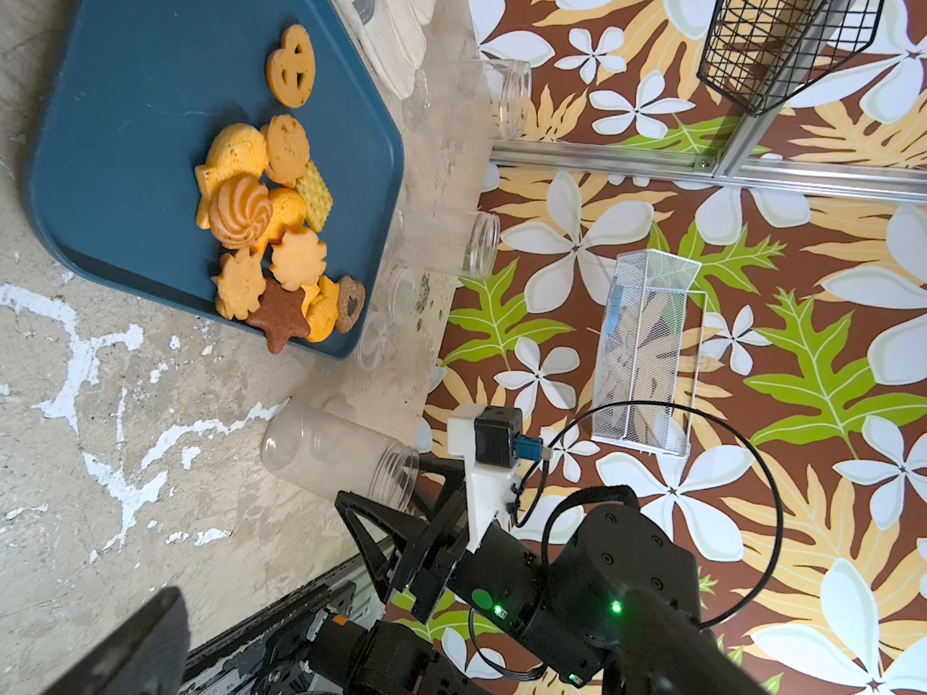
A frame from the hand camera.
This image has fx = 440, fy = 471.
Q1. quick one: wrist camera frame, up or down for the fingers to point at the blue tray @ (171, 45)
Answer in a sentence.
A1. Go up to aim at the blue tray.

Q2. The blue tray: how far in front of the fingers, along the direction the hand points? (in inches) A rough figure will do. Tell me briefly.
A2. 8 inches forward.

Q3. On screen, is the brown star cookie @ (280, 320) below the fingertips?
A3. No.

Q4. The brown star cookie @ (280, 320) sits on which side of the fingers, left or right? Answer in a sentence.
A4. I'd say left.

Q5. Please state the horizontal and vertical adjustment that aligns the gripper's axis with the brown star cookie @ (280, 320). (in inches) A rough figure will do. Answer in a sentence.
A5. Shift 4 inches to the left and 1 inch down.

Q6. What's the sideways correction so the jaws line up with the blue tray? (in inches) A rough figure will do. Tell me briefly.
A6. Best guess: 5 inches to the left.

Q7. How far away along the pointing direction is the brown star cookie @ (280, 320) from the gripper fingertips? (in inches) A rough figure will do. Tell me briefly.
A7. 9 inches ahead.

